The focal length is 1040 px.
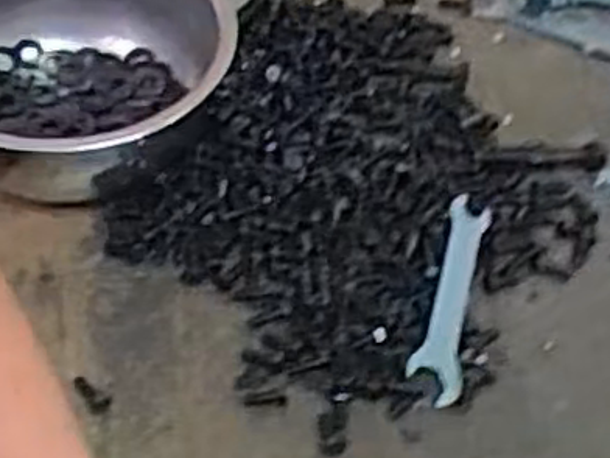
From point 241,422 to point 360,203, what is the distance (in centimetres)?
13.6

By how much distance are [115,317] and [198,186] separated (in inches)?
3.25

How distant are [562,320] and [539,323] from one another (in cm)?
1.2

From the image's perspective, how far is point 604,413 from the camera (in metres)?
0.483

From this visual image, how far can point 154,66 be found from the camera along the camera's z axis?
1.948 feet

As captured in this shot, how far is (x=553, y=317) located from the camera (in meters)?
0.517

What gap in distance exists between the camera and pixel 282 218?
521mm

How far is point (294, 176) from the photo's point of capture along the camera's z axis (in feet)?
1.754

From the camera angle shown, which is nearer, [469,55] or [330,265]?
[330,265]

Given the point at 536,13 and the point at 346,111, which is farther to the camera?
the point at 536,13

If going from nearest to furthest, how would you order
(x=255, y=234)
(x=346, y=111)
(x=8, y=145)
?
1. (x=8, y=145)
2. (x=255, y=234)
3. (x=346, y=111)

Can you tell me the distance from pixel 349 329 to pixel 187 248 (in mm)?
92

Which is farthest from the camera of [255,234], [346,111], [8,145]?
[346,111]

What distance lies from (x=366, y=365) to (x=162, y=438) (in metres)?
0.100

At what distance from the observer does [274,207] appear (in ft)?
1.721

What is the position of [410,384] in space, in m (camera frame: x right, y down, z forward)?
(0.047, 0.071, 0.477)

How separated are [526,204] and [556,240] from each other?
0.94 inches

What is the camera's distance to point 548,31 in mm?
663

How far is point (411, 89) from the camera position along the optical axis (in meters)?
0.599

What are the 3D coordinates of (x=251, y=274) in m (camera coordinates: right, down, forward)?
(-0.027, 0.023, 0.507)

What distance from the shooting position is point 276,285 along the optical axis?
0.503 metres

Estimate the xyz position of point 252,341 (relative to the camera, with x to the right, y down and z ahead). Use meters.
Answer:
(-0.025, 0.053, 0.487)

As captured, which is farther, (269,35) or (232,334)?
(269,35)
